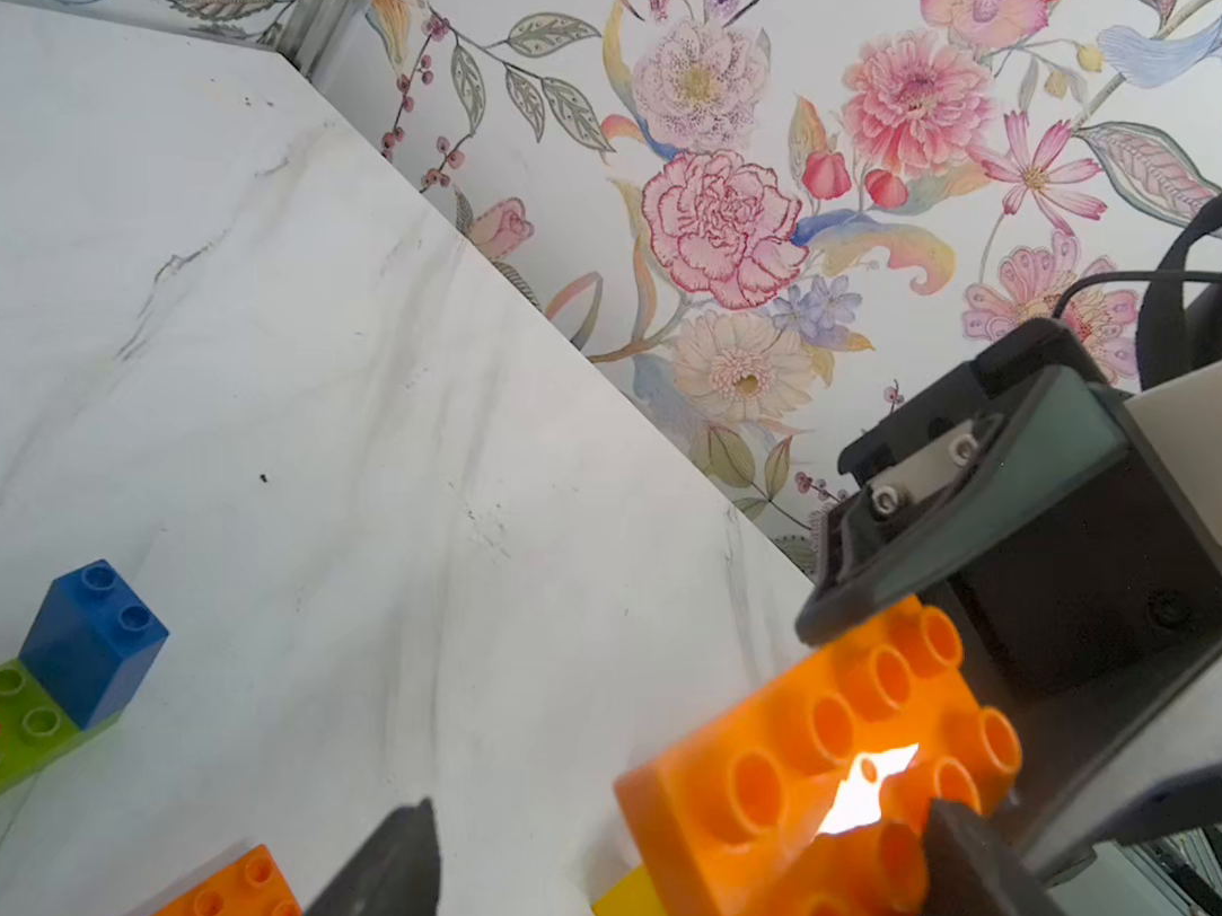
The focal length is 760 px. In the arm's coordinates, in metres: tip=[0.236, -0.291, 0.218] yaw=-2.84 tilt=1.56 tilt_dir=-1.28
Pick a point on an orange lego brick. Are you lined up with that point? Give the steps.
Orange lego brick: at (777, 809)
Spot straight below the gripper: (682, 847)
Gap right in the picture ≈ 0.001 m
Gap up in the picture ≈ -0.004 m
Picture right, in the arm's axes = (cos(yaw), sin(yaw)) = (cos(-2.84), sin(-2.84)) = (-0.955, -0.297)
Picture up, in the arm's axes = (-sin(yaw), cos(yaw)) = (0.297, -0.955)
Move = gap right × picture right + gap up × picture up = 0.001 × (-0.955, -0.297) + (-0.004) × (0.297, -0.955) = (-0.002, 0.004) m
Target = tip + move = (0.236, -0.291) + (-0.002, 0.004) = (0.234, -0.287) m
Length of the move = √((-0.002)² + 0.004²) = 0.004 m
Lined up (within 0.02 m)? 0.004 < 0.02, so yes
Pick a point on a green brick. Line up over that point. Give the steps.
Green brick: at (41, 733)
Spot straight below the gripper: (682, 847)
Gap right in the picture ≈ -0.090 m
Gap up in the picture ≈ 0.100 m
Picture right, in the arm's axes = (cos(yaw), sin(yaw)) = (cos(-2.84), sin(-2.84)) = (-0.955, -0.297)
Picture up, in the arm's axes = (-sin(yaw), cos(yaw)) = (0.297, -0.955)
Move = gap right × picture right + gap up × picture up = -0.090 × (-0.955, -0.297) + 0.100 × (0.297, -0.955) = (0.116, -0.069) m
Target = tip + move = (0.236, -0.291) + (0.116, -0.069) = (0.352, -0.360) m
Length of the move = √(0.116² + (-0.069)²) = 0.135 m
Lined up already (within 0.02 m)? 0.135 ≥ 0.02, so no
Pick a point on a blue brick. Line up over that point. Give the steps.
Blue brick: at (94, 640)
Spot straight below the gripper: (682, 847)
Gap right in the picture ≈ -0.092 m
Gap up in the picture ≈ 0.110 m
Picture right, in the arm's axes = (cos(yaw), sin(yaw)) = (cos(-2.84), sin(-2.84)) = (-0.955, -0.297)
Picture up, in the arm's axes = (-sin(yaw), cos(yaw)) = (0.297, -0.955)
Move = gap right × picture right + gap up × picture up = -0.092 × (-0.955, -0.297) + 0.110 × (0.297, -0.955) = (0.121, -0.078) m
Target = tip + move = (0.236, -0.291) + (0.121, -0.078) = (0.357, -0.369) m
Length of the move = √(0.121² + (-0.078)²) = 0.144 m
Lined up already (within 0.02 m)? 0.144 ≥ 0.02, so no
